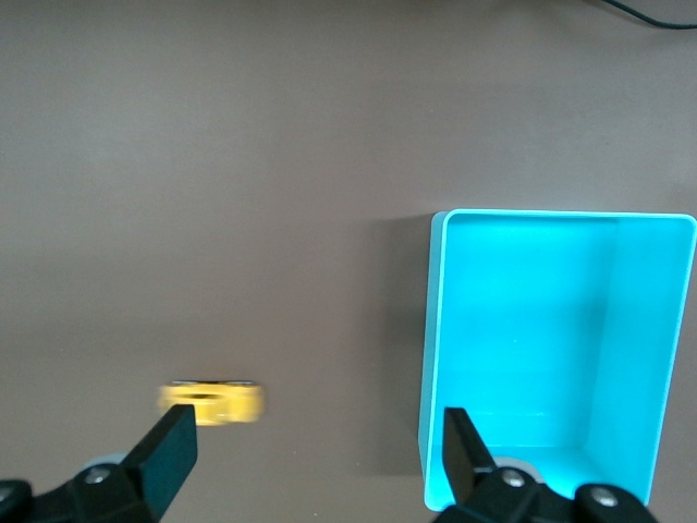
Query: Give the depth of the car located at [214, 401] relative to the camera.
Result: About 20.5in.
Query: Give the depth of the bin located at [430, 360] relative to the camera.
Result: About 17.9in.
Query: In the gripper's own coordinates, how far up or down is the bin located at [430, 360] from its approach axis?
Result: It's 3.1in down in the gripper's frame.
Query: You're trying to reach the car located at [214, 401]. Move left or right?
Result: Left, judging by the image.
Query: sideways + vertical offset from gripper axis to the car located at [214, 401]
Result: You'd move 6.2in left and 6.0in down.
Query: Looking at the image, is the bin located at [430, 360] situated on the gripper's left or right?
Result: The bin located at [430, 360]? right.
